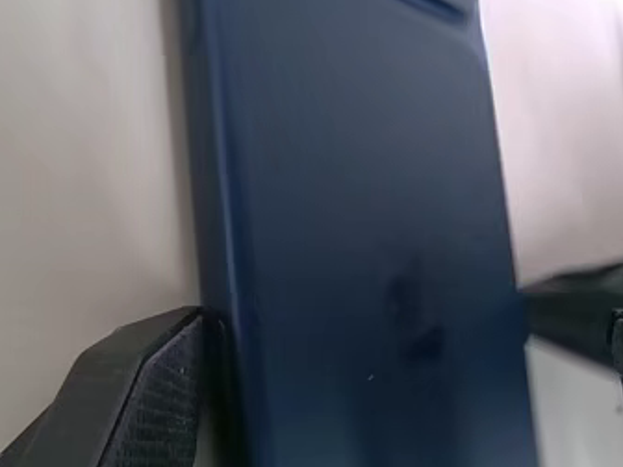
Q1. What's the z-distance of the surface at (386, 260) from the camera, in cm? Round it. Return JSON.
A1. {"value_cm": 13}

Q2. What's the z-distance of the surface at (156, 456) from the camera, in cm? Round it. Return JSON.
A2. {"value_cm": 8}

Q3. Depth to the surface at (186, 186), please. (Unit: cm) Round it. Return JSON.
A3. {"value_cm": 11}

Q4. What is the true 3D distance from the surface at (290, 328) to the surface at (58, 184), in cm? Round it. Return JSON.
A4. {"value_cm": 4}

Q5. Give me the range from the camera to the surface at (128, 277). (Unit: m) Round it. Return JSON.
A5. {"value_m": 0.10}

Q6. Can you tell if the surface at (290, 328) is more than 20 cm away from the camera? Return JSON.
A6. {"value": false}

